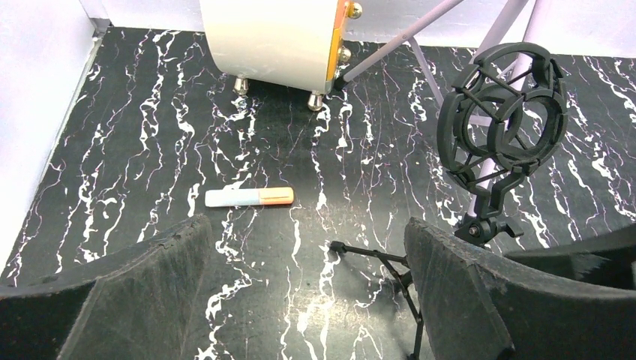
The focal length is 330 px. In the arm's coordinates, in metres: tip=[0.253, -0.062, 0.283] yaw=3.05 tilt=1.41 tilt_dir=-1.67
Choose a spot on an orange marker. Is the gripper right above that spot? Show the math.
Orange marker: pixel (249, 197)
Going straight down, the gripper lands at: (286, 313)
Gap right in the picture ≈ -0.056 m
Gap up in the picture ≈ 0.144 m
Picture right, in the arm's axes = (cos(yaw), sin(yaw)) = (cos(3.05), sin(3.05)) = (-0.996, 0.091)
Picture up, in the arm's axes = (-sin(yaw), cos(yaw)) = (-0.091, -0.996)
Move = gap right * picture right + gap up * picture up = -0.056 * (-0.996, 0.091) + 0.144 * (-0.091, -0.996) = (0.043, -0.149) m
Target = tip + move = (0.253, -0.062) + (0.043, -0.149) = (0.296, -0.211) m
Distance to move = sqrt(0.043^2 + (-0.149)^2) = 0.155 m
Lined up (within 0.02 m)? 0.155 >= 0.02, so no
